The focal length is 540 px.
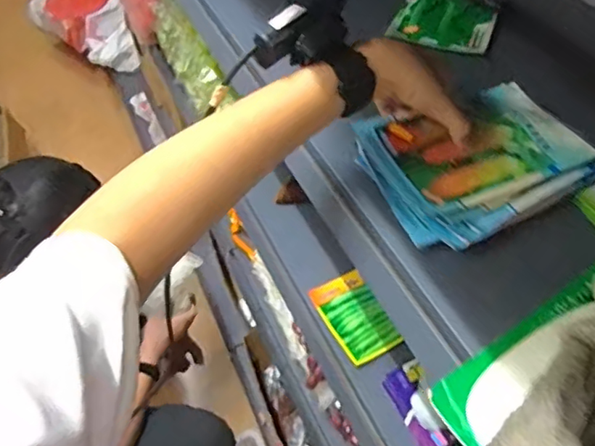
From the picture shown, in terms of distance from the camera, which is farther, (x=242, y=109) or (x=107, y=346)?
(x=242, y=109)

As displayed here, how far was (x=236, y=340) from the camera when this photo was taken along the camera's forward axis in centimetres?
161.0

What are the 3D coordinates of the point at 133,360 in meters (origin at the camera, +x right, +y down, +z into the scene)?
(-0.087, 0.074, 0.321)

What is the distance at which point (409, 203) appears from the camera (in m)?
0.403

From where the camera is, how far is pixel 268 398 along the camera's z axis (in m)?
1.433

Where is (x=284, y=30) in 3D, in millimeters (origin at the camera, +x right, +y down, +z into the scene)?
(-7, -124, 349)

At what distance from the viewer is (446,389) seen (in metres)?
0.322

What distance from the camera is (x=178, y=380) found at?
1.568 m

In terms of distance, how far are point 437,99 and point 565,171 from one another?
120mm

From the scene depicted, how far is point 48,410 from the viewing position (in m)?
0.260

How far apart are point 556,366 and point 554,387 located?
0.013 m

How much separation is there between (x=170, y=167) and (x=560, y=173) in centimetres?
29.3

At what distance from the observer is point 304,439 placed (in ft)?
4.397

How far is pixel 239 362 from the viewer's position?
5.181 ft

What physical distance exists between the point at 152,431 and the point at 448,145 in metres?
0.925

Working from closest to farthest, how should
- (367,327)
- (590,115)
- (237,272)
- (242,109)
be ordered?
1. (242,109)
2. (590,115)
3. (367,327)
4. (237,272)

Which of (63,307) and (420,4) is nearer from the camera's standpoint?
(63,307)

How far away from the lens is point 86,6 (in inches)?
63.43

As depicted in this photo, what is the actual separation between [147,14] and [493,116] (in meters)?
0.966

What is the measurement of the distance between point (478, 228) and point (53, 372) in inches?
10.77

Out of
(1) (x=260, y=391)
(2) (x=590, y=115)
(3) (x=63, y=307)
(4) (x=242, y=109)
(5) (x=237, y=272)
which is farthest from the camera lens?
(1) (x=260, y=391)

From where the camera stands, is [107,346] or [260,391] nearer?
[107,346]

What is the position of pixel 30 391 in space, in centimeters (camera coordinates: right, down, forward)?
(-11.3, 7.2, 26.2)
